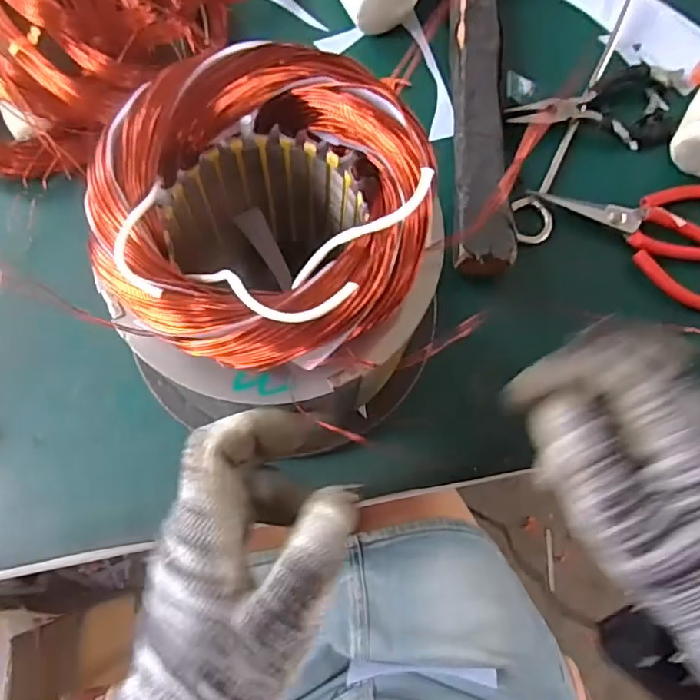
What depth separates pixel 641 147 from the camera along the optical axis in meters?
0.431

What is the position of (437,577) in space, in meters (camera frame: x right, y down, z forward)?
(0.075, 0.198, 0.488)

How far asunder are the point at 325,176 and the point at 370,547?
0.350 metres

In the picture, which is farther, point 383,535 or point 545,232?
point 383,535

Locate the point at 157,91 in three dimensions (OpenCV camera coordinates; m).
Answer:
(-0.076, -0.101, 0.228)

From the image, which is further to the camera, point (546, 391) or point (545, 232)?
point (545, 232)

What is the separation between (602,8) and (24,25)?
1.368ft

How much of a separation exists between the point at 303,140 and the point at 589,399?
6.57 inches

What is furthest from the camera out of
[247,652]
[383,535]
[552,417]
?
[383,535]

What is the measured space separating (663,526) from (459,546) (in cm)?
31.1

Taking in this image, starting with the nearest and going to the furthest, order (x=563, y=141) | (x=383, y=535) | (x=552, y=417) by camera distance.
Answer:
(x=552, y=417) → (x=563, y=141) → (x=383, y=535)

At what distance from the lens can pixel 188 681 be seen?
7.47 inches

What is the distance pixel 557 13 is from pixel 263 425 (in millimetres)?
428

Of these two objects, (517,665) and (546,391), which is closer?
(546,391)

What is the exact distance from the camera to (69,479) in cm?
36.2

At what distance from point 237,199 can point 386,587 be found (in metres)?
0.346

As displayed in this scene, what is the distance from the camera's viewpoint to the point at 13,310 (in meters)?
0.379

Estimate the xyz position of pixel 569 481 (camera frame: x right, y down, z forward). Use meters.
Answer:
(0.088, 0.054, 0.231)

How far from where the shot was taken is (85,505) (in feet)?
1.188

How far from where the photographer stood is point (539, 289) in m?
0.407

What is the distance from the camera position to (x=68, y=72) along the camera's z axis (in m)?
0.403

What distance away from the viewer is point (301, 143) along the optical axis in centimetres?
26.7

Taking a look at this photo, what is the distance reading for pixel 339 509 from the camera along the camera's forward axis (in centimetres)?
20.3
